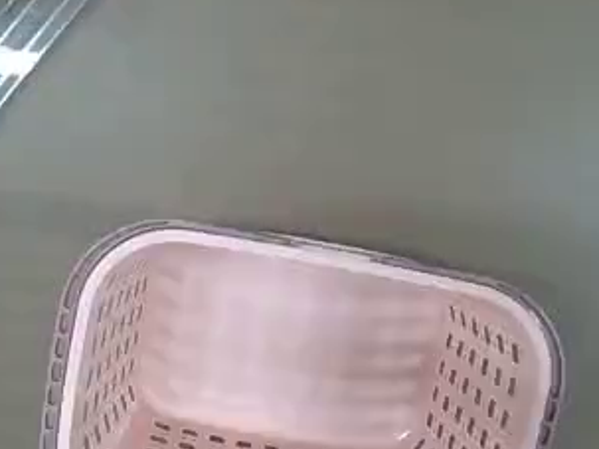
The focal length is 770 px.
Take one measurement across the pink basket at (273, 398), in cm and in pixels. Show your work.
Physical span ≈ 29.8 cm
Edge pixels: (53, 362), (548, 442)
Span in the image = √((548 - 53)² + (442 - 362)²) = 501 px
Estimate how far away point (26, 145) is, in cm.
59.2
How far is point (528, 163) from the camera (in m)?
0.60
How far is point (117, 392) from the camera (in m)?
0.56
